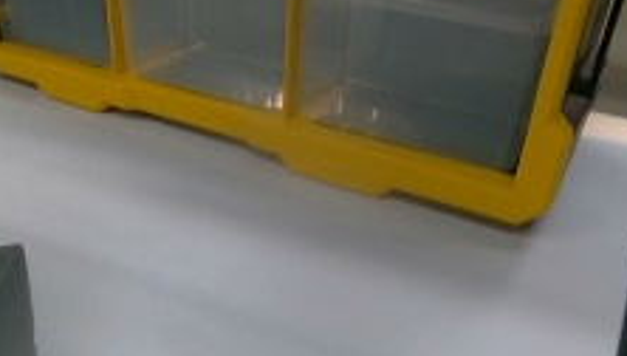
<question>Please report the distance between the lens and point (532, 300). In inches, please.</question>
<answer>Depth: 9.8 in.</answer>
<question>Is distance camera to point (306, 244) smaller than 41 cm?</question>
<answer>yes</answer>
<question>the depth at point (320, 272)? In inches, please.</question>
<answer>The depth is 10.1 in.</answer>
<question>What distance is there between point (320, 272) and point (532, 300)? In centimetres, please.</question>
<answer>Around 8.5 cm, point to point.</answer>
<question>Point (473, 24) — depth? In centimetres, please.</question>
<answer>26.1 cm from the camera.</answer>
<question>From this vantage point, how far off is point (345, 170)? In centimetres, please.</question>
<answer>Maybe 31.5 cm.</answer>
